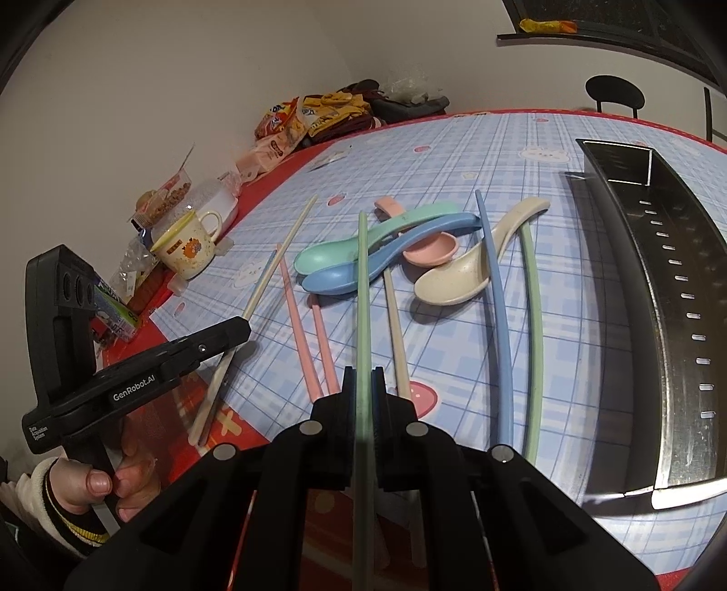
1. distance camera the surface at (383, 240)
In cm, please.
22
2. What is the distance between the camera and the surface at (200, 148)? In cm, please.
66
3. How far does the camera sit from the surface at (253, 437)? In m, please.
0.16
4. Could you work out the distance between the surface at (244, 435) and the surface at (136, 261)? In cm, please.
48
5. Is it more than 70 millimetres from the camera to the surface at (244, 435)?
Yes.
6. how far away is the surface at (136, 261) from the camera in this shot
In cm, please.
42
